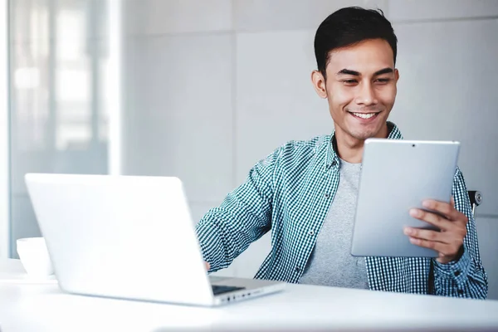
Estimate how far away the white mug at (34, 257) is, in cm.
180.1
